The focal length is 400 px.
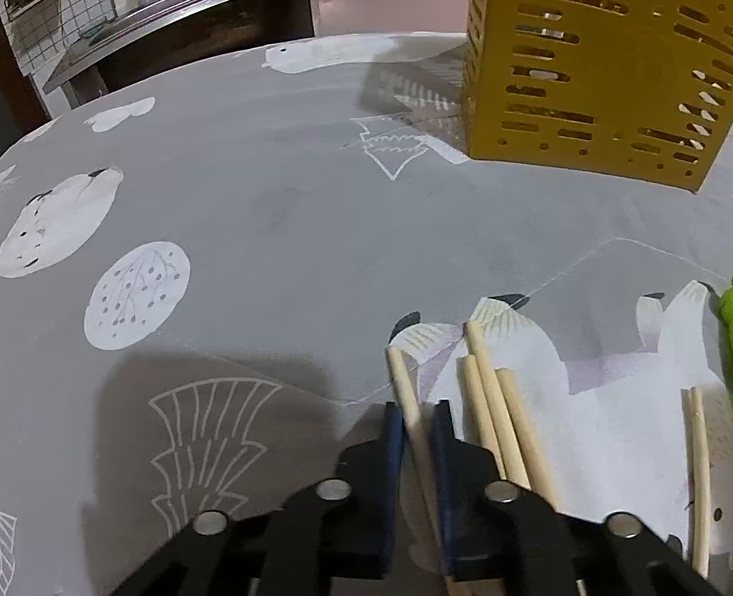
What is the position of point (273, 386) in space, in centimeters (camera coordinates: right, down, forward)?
(-3.3, 3.0, 13.3)

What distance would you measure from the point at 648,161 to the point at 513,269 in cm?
11.7

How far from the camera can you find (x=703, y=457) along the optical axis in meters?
0.095

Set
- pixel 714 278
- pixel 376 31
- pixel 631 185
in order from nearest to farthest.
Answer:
pixel 714 278 < pixel 631 185 < pixel 376 31

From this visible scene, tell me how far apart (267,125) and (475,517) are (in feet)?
0.757

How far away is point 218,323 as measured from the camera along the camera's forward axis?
0.149m

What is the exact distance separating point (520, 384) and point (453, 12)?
4.174 feet

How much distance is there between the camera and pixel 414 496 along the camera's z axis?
108 millimetres

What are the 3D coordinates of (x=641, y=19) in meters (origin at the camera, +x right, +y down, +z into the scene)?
(0.114, -0.126, 0.111)

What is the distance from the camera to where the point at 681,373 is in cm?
11.6

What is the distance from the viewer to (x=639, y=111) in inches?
5.91

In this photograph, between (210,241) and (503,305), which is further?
(210,241)

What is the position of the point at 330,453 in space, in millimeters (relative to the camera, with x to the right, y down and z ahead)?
(-12, 48, 119)

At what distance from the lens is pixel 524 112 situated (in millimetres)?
169

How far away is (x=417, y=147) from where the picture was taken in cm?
19.9

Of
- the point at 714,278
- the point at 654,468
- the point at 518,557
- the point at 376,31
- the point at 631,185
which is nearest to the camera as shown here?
the point at 518,557

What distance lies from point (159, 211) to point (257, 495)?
0.155 metres

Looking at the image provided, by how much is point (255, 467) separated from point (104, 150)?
0.267m

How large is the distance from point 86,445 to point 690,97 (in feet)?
1.044

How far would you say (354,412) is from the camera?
0.413 ft

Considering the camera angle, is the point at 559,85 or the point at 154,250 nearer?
the point at 559,85

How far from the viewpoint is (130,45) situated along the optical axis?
63.1cm

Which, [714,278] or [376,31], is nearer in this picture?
[714,278]
